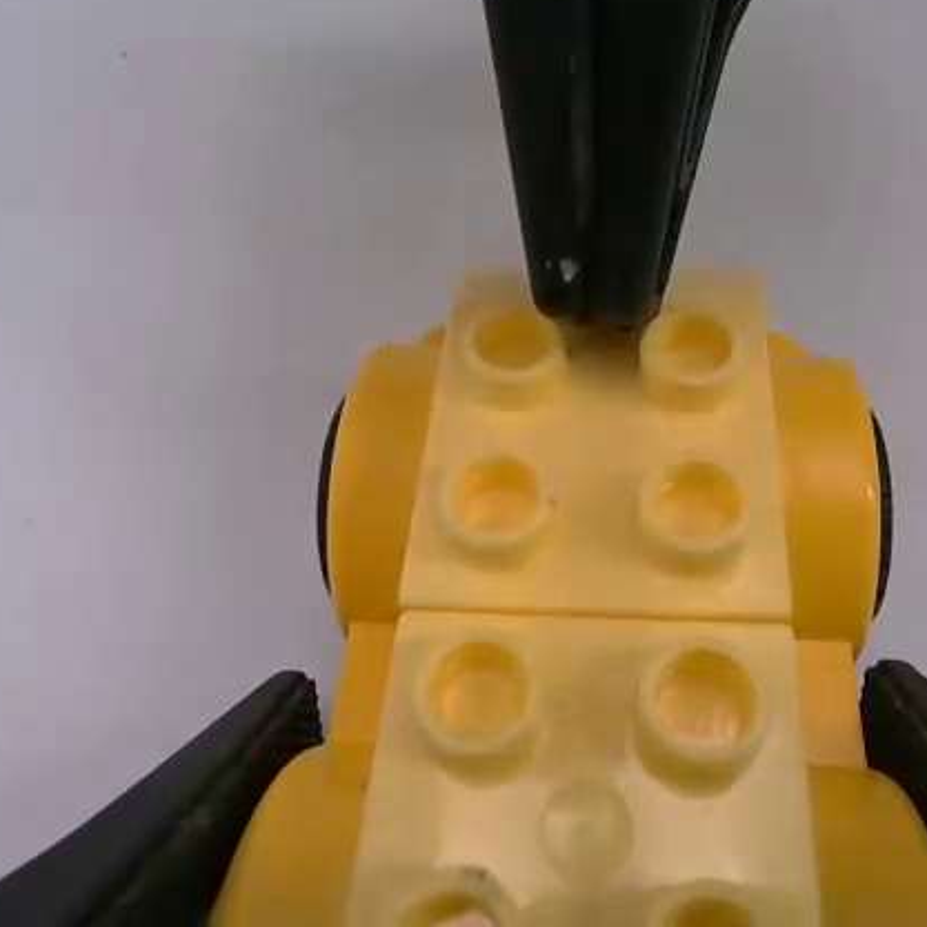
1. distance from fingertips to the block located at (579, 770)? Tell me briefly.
Measured from the fingertips, the block located at (579, 770) is 1.4 in away.
